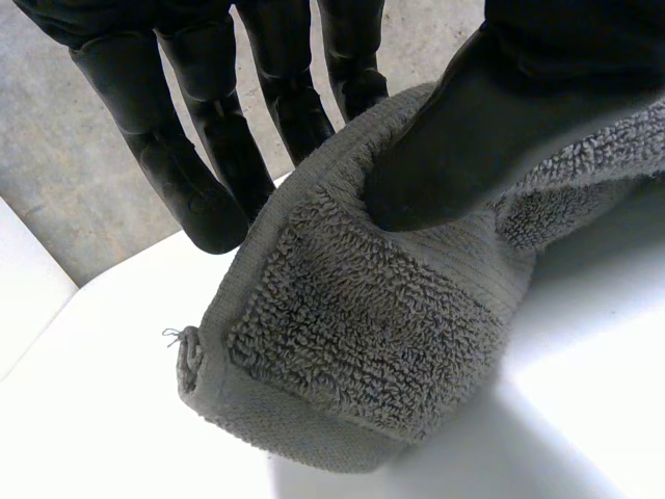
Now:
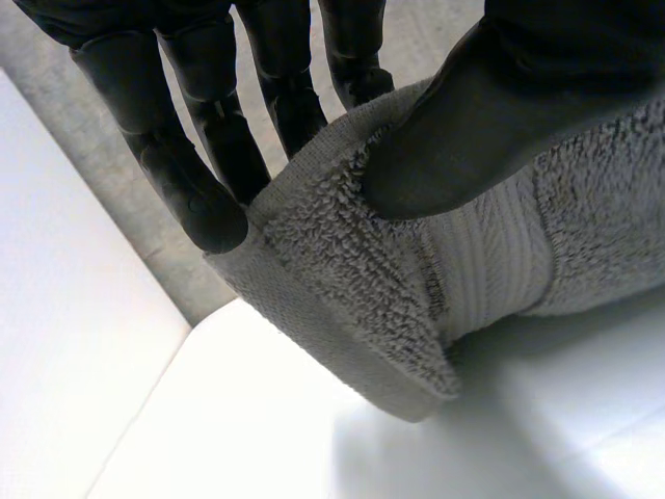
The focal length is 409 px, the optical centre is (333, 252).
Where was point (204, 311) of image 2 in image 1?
[93, 271]
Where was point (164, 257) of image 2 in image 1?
[46, 215]
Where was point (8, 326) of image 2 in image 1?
out of view
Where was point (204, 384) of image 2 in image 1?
[82, 338]
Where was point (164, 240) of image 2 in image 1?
[46, 198]
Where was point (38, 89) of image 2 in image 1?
out of view
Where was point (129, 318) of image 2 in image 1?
[3, 277]
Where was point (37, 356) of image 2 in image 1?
out of view
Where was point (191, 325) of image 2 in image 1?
[78, 286]
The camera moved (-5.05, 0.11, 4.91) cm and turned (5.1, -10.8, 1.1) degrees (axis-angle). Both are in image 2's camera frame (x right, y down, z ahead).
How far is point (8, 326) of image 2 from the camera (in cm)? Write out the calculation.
Same point in image 1: out of view, so can't triangulate
Depth by eye ~ 39.6 cm
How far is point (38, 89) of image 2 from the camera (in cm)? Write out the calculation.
Same point in image 1: out of view, so can't triangulate
Depth by eye ~ 59.2 cm
